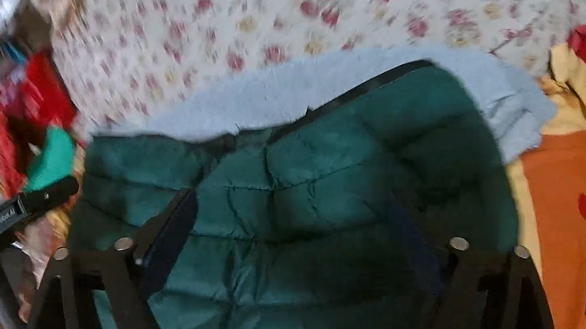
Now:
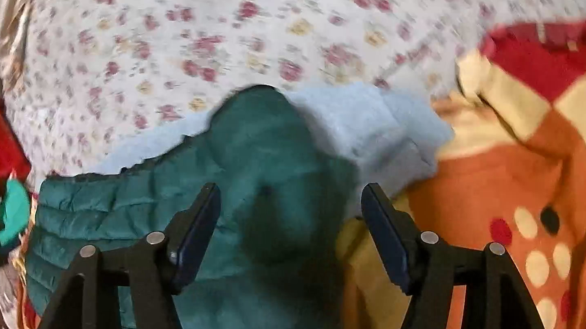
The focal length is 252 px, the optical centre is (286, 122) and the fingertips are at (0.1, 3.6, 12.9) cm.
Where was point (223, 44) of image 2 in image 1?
out of view
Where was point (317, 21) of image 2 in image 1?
out of view
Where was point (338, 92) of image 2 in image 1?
[460, 54]
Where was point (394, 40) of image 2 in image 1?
[506, 16]
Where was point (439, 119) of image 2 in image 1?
[546, 97]
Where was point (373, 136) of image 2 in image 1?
[497, 101]
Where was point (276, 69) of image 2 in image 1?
[403, 23]
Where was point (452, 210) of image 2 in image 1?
[552, 182]
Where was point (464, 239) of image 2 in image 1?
[561, 210]
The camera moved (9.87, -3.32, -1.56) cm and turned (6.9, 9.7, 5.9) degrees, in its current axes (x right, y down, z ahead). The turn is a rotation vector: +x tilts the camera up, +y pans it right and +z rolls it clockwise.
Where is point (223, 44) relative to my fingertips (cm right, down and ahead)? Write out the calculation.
Same point in image 1: out of view, so can't triangulate
Depth ≈ 33.1 cm
Right of the camera ≈ -8.8 cm
Down from the camera ≈ -10.8 cm
Offset = (right, down, depth) - fingertips = (-8.8, -10.8, 33.1) - (0.1, 3.6, 12.9) = (-8.9, -14.4, 20.2) cm
Between the fingers? no
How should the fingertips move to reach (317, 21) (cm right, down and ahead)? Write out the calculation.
Same point in image 1: out of view, so can't triangulate
Depth ≈ 31.5 cm
Right of the camera ≈ 4.2 cm
Down from the camera ≈ -13.4 cm
Offset = (right, down, depth) - fingertips = (4.2, -13.4, 31.5) - (0.1, 3.6, 12.9) = (4.1, -17.0, 18.6) cm
Between the fingers? no
